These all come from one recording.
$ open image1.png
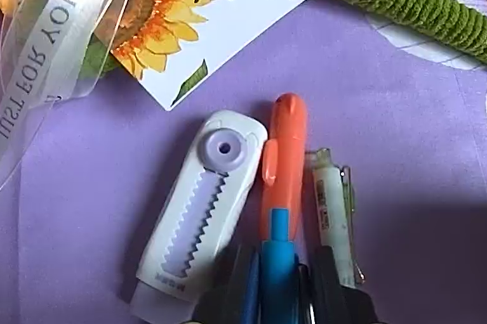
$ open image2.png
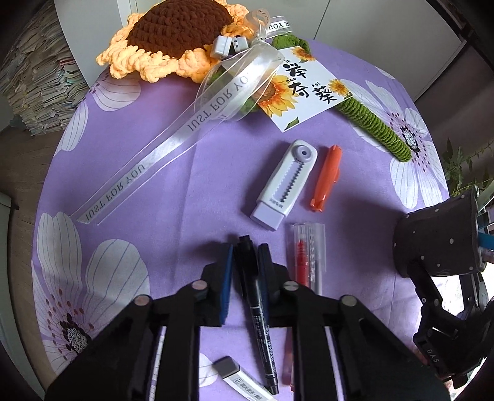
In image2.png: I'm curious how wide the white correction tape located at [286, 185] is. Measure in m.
My estimate is 0.024 m.

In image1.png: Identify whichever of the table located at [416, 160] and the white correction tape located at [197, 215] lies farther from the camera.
The table sits farther back.

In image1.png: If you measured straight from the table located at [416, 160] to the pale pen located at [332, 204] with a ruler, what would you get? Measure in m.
Best guess: 0.045 m.

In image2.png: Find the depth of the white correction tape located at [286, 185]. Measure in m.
0.132 m, roughly.

